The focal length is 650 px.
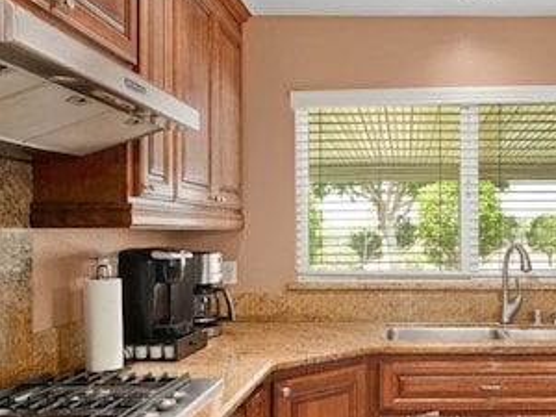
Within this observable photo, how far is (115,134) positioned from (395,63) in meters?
1.80

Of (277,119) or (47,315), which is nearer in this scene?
(47,315)

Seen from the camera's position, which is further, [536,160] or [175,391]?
[536,160]

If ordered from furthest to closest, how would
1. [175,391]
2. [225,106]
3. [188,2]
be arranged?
[225,106]
[188,2]
[175,391]

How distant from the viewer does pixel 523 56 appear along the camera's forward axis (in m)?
3.23

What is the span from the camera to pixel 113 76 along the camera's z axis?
160 cm

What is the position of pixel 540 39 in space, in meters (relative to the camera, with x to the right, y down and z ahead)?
(1.34, -0.87, 3.22)

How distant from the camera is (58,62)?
4.50 feet

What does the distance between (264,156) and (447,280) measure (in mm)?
1148

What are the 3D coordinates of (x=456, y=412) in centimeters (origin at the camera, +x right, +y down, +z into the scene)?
(74, 84, 257)

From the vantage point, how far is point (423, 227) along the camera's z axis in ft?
10.9

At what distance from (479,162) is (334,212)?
80cm

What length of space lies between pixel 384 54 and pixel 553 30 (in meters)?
0.87

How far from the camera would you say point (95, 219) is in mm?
2138

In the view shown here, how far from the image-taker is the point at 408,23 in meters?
3.34

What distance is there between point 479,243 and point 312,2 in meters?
1.46

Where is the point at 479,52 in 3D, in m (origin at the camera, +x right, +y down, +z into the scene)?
(1.03, -0.80, 3.28)

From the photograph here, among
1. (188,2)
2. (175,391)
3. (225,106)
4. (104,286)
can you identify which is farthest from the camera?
(225,106)

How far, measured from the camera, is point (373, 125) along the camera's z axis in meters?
3.40

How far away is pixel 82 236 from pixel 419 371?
140cm

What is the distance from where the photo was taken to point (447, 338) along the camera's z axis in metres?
3.10

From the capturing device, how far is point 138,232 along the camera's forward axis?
2.98 m

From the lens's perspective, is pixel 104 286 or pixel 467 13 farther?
pixel 467 13
